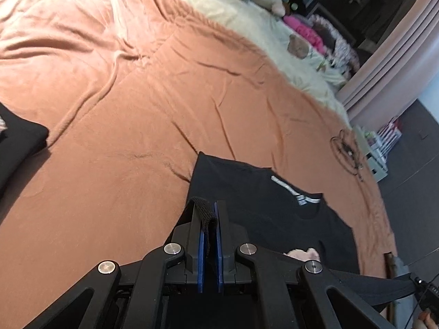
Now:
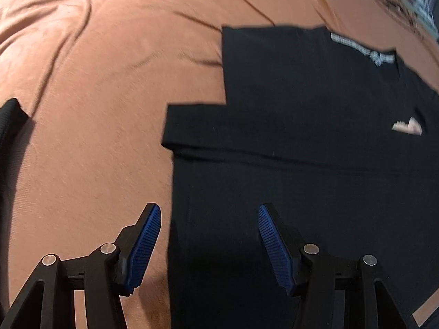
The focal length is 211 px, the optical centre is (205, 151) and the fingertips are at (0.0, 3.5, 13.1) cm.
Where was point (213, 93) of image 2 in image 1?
[177, 199]
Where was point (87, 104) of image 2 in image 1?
[95, 166]
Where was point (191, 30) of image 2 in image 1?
[179, 144]
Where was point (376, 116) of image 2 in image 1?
[279, 243]
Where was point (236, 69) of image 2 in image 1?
[196, 186]
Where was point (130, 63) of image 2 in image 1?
[133, 151]
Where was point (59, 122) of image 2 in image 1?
[71, 166]
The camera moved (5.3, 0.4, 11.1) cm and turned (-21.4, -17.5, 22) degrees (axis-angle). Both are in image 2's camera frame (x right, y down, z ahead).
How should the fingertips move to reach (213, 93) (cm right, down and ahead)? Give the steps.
In image 1: (177, 199)
Lens distortion: small
Without the rotation = (177, 199) rotated by (21.4, 17.5, -22) degrees = (246, 115)
Shift in x = 246 - 213 = 33 px
Pixels from centre = 246 - 205 = 41 px
Depth = (focal length * move right - pixels from centre * move ahead) / shift = (211 * 5.3 - 41 * 11.1) / 33 = (1118.3 - 455.1) / 33 = 663.2 / 33 = 20.1 cm
Right of the camera = (x - centre x) * depth / focal length = (213 - 205) * 20.1 / 211 = 0.8 cm
Down from the camera = (y - centre y) * depth / focal length = (93 - 151) * 20.1 / 211 = -5.5 cm
Offset = (right, down, depth) - fingertips = (0.8, -5.5, 20.1) - (0.0, 3.5, 13.1) = (0.8, -9.0, 7.0) cm
Between the fingers? no
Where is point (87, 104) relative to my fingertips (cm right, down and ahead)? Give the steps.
In image 1: (95, 166)
Lens distortion: too large to triangulate
Depth ≈ 19.0 cm
Right of the camera ≈ -12.2 cm
Down from the camera ≈ -4.8 cm
Offset = (right, down, depth) - fingertips = (-12.2, -4.8, 19.0) - (0.0, 3.5, 13.1) = (-12.2, -8.3, 5.9) cm
Between the fingers? no
